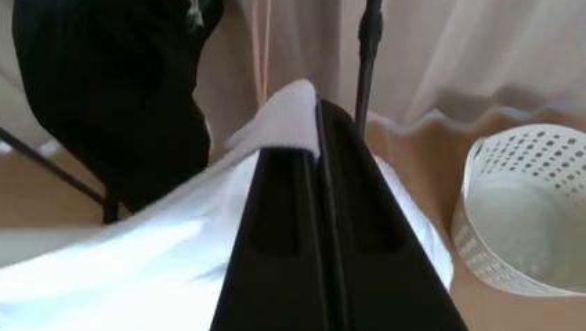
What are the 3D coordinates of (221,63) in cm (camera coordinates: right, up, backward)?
(-16.7, 23.8, -103.5)

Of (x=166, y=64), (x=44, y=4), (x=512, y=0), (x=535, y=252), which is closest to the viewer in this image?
(x=44, y=4)

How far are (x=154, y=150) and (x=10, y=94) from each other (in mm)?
709

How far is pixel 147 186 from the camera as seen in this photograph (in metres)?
0.707

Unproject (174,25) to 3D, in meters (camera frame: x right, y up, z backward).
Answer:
(-0.154, 0.181, -0.571)

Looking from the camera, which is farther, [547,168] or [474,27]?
[547,168]

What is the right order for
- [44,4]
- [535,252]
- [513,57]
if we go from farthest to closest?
[535,252]
[513,57]
[44,4]

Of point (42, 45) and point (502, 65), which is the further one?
point (502, 65)

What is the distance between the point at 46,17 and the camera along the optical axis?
41.0 cm

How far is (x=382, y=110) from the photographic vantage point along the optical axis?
4.479ft

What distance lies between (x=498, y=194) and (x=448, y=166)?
0.154m

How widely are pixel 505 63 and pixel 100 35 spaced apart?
0.949 m

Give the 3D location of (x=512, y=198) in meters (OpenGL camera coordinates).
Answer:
(0.621, -0.093, -1.316)

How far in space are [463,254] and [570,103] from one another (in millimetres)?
584

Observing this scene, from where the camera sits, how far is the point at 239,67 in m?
1.055

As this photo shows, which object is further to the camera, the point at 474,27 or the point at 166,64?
the point at 474,27

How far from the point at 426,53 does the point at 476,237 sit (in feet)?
1.411

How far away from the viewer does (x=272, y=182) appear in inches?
3.79

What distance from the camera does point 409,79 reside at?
3.780 feet

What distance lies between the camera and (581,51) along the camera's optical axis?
108.3cm

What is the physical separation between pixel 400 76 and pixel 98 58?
2.767 ft

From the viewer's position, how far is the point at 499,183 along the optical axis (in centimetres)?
131.6

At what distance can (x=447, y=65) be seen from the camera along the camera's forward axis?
1135mm
